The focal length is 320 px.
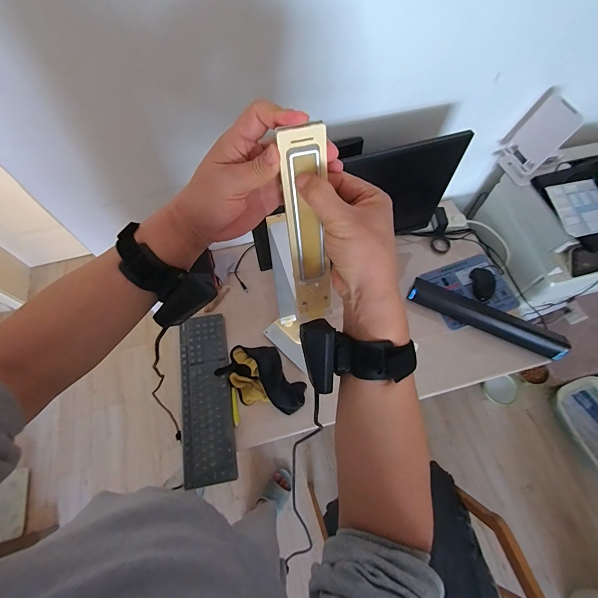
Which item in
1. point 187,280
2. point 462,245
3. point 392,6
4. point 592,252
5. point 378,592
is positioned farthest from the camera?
point 462,245

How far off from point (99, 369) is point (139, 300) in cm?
159.4

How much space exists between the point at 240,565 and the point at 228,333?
0.549 m

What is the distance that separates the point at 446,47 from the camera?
662mm

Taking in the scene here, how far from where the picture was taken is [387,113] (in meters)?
0.757

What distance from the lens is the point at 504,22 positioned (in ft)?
2.143

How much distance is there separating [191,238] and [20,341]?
184mm

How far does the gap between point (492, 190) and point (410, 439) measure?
106.6 centimetres

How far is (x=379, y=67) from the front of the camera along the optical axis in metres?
0.652

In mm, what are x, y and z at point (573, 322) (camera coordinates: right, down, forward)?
(1190, 100, 1398)

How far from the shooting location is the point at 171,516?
20.24 inches

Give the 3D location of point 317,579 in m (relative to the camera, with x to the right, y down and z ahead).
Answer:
(0.016, 0.240, 0.277)

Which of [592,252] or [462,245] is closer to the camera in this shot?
[592,252]

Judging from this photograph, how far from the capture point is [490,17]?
0.636 meters

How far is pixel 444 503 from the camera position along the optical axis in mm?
998

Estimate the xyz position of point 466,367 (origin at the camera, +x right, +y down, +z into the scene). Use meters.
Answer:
(0.461, 0.188, 0.889)

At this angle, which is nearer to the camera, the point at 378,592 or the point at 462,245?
the point at 378,592

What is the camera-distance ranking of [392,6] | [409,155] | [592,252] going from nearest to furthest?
1. [392,6]
2. [409,155]
3. [592,252]

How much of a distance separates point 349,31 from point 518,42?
1.333ft

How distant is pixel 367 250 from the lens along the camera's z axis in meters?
0.273

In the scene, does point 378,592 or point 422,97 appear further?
point 422,97

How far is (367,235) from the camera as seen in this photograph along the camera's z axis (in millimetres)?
272

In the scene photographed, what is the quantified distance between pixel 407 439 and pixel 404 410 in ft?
0.094
